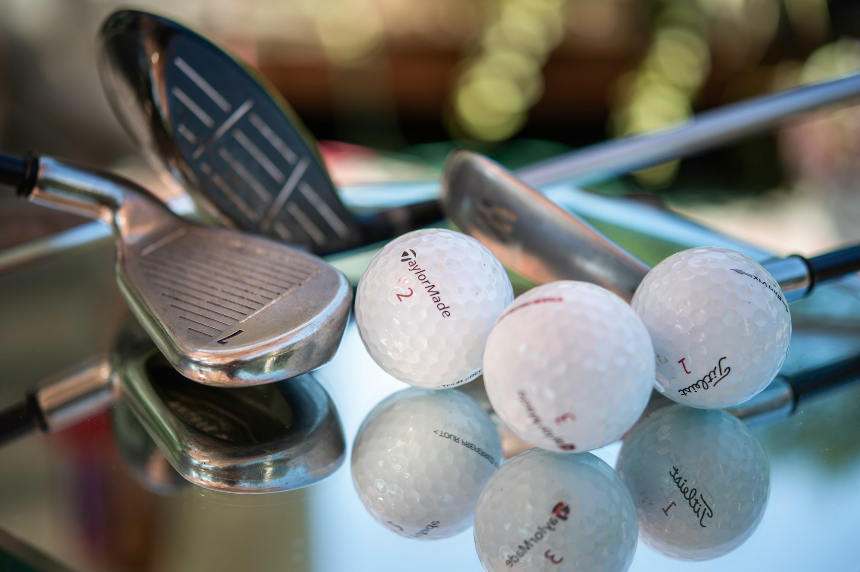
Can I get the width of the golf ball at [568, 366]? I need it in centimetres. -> 4.0cm.
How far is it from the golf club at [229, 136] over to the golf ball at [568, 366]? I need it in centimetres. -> 18.8cm.
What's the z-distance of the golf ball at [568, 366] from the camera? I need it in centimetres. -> 26.8cm.
